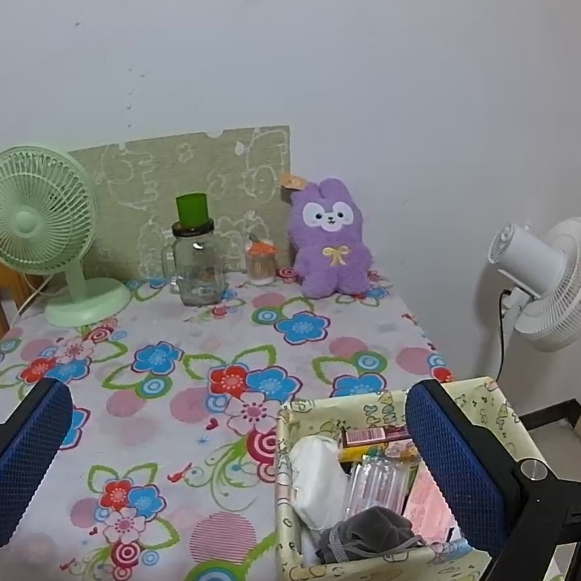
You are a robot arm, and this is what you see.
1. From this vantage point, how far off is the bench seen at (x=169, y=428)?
426 mm.
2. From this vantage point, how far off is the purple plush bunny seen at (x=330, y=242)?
670 mm.
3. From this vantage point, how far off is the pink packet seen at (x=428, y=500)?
243 mm.
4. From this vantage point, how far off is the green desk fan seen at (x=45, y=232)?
562 mm.
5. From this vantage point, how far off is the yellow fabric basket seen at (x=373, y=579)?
173 mm.
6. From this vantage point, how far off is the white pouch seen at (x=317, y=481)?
246 mm.
